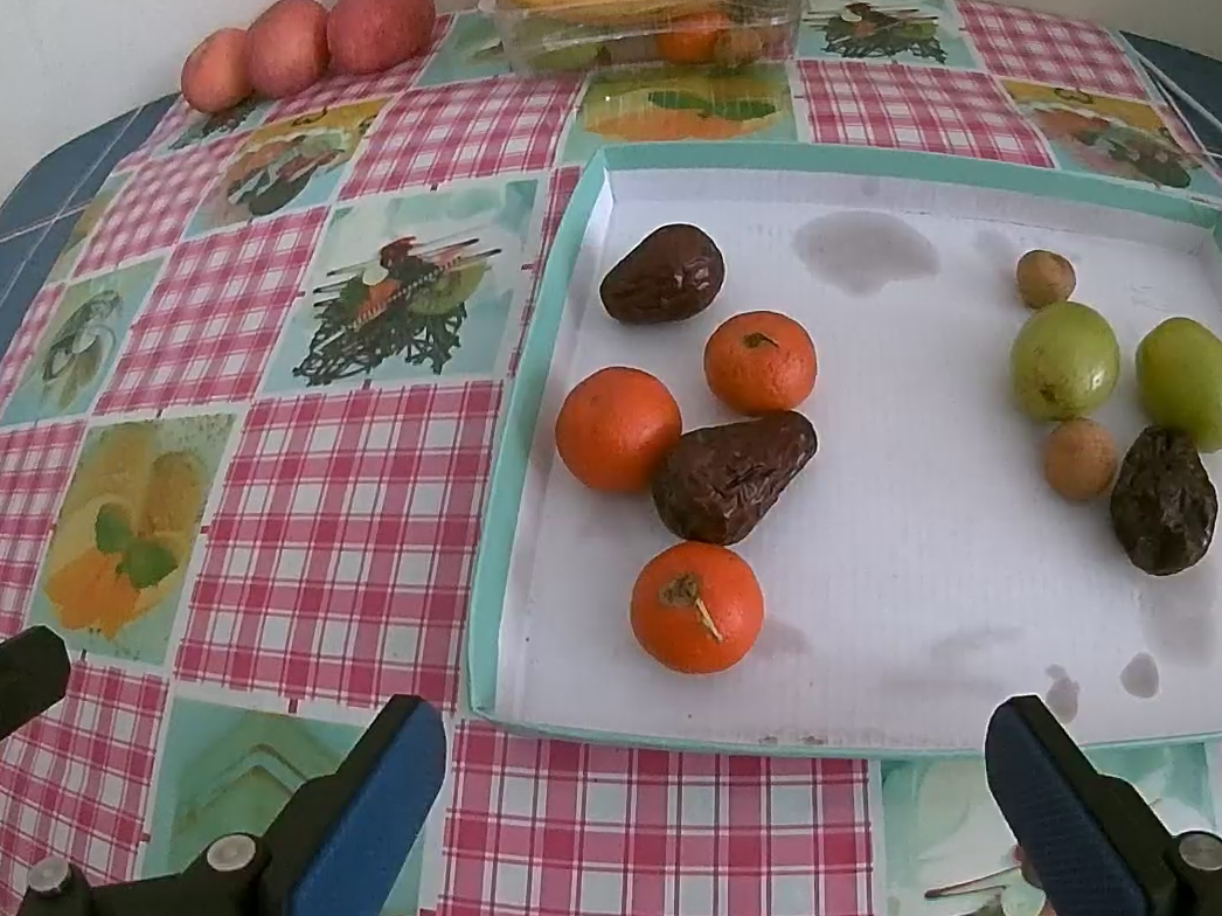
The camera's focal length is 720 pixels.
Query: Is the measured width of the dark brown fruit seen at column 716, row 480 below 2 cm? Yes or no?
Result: No
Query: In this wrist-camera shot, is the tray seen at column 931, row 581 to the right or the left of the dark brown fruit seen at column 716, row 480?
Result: right
